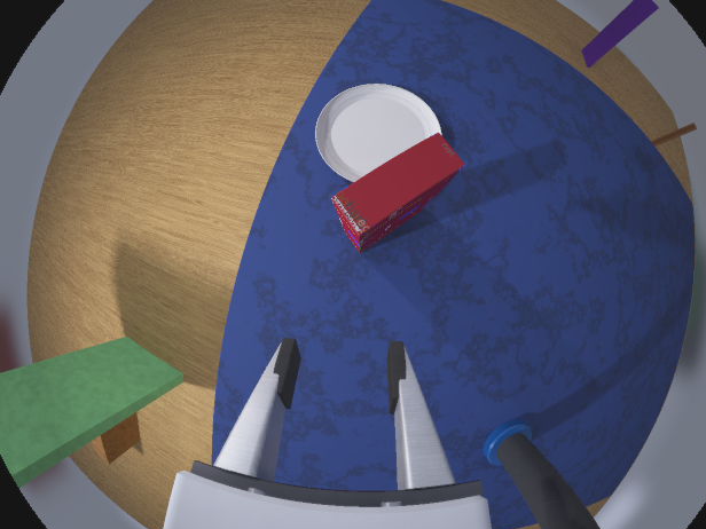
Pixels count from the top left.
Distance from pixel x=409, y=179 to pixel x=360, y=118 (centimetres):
22.0
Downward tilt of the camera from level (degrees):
88
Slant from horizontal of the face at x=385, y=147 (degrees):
0
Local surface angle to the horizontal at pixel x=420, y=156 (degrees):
0
